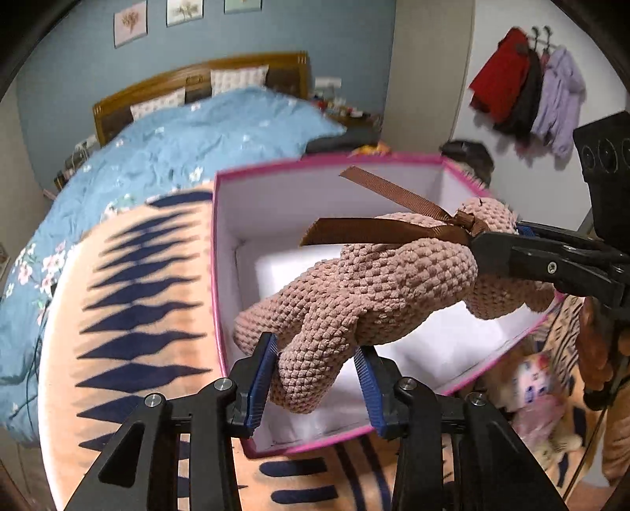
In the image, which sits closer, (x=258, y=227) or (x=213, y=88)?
(x=258, y=227)

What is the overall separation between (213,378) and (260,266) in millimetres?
130

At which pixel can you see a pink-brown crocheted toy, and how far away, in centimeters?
[373,282], 9.3 centimeters

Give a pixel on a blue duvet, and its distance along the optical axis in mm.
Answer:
(176,149), 714 mm

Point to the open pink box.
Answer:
(220, 255)

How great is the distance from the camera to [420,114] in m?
1.533

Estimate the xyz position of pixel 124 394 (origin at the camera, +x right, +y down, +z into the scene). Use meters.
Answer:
(-0.191, 0.117, 0.163)

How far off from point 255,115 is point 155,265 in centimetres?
123.4

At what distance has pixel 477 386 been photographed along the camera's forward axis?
187 millimetres

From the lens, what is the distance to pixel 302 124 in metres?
0.988

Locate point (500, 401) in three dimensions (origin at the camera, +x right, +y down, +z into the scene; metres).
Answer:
(0.192, 0.130, 0.172)

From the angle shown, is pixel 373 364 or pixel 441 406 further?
pixel 373 364

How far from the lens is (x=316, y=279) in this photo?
4.43 inches

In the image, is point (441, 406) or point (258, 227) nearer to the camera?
point (441, 406)

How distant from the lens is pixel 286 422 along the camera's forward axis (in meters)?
0.167

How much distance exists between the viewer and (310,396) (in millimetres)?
101

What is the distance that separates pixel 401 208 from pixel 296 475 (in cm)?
31.5

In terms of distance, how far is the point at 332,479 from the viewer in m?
0.141

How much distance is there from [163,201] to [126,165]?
2.378 feet

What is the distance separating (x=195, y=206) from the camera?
34.9 centimetres
